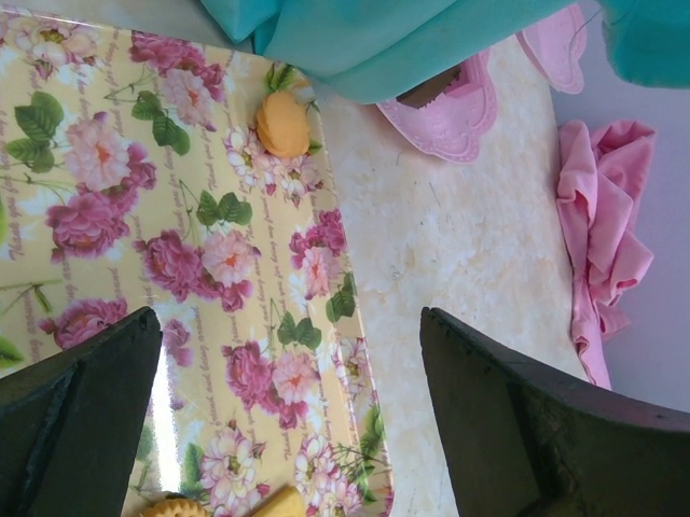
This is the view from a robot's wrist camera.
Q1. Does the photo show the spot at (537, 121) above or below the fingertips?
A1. above

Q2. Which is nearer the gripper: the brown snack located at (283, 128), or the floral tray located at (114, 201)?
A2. floral tray

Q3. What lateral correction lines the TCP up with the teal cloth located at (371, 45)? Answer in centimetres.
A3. 4.0 right

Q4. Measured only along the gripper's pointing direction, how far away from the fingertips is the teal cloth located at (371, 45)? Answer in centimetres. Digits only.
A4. 14.2

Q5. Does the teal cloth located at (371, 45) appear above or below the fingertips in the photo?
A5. above

